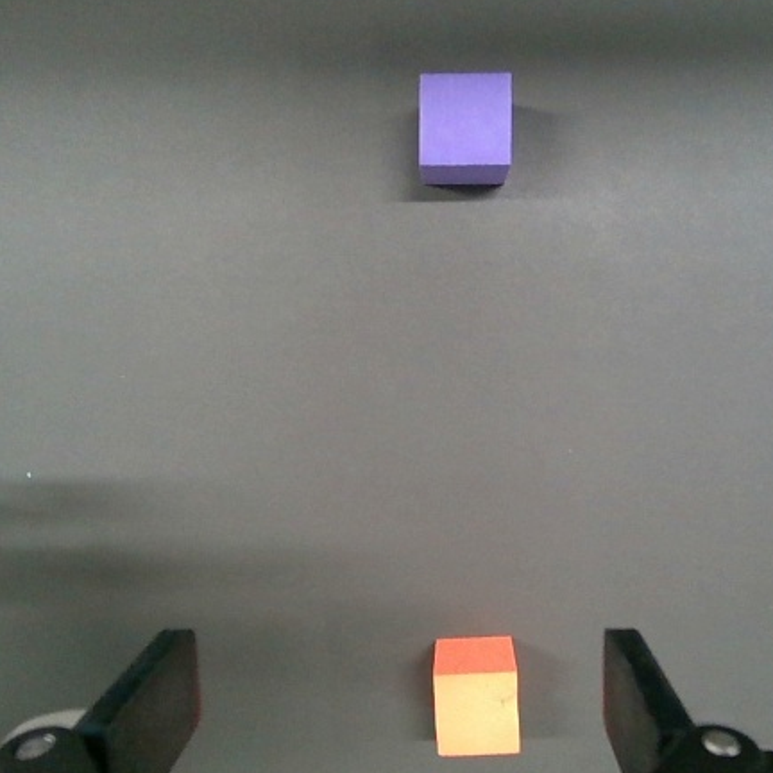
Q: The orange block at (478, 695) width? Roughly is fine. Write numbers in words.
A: Six centimetres.
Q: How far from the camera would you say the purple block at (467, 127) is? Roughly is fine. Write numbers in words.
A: Forty-six centimetres.
